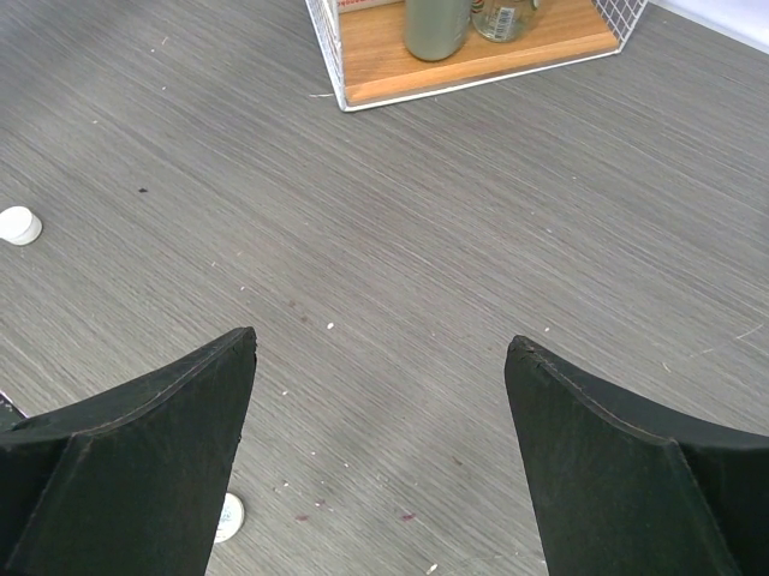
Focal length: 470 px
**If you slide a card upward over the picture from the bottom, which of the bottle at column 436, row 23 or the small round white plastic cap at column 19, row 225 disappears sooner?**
The small round white plastic cap.

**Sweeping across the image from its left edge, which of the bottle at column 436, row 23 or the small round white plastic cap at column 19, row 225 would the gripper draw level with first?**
The small round white plastic cap.

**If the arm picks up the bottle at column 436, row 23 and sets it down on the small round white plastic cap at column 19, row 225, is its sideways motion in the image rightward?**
No.

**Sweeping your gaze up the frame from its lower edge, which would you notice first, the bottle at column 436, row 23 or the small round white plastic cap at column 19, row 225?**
The small round white plastic cap.

